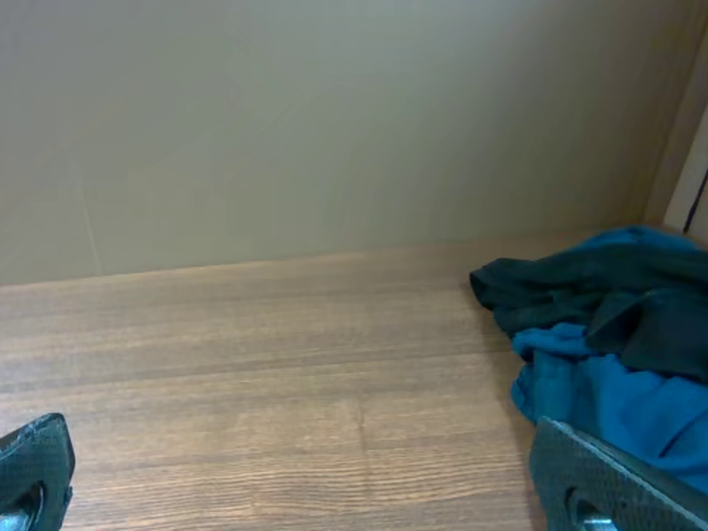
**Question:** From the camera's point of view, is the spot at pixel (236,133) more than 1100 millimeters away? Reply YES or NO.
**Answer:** NO.

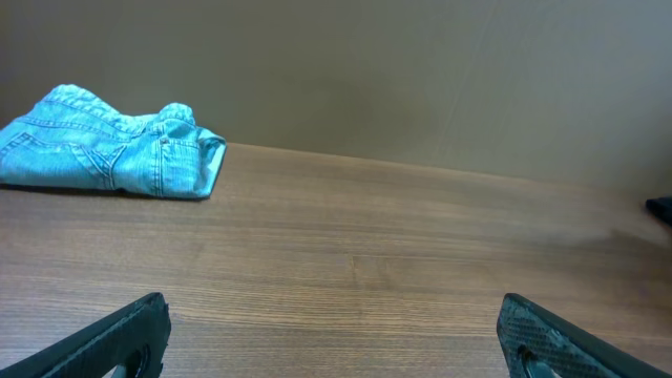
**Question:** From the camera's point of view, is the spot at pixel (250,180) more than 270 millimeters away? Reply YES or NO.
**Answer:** YES.

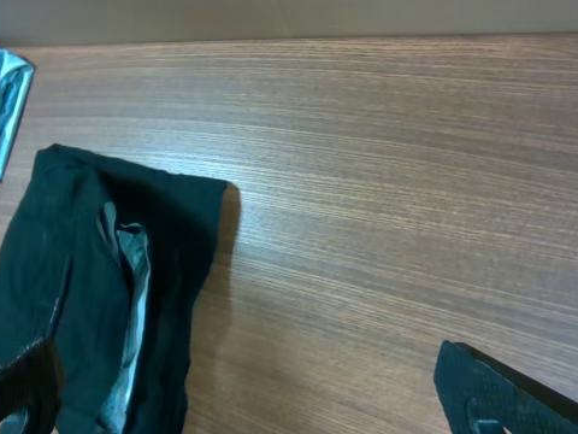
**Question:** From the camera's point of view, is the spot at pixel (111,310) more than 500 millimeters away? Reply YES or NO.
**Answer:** NO.

